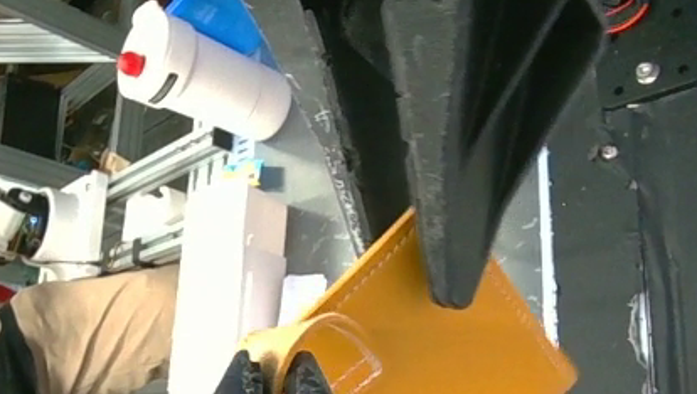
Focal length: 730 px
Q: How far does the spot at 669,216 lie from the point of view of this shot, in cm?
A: approximately 47 cm
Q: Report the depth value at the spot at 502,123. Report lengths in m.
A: approximately 0.19 m
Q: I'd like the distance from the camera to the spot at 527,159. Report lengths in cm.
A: approximately 19 cm
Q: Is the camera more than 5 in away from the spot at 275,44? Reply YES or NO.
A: YES
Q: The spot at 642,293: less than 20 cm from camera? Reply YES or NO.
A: NO
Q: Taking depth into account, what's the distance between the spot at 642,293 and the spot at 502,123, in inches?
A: approximately 12 in
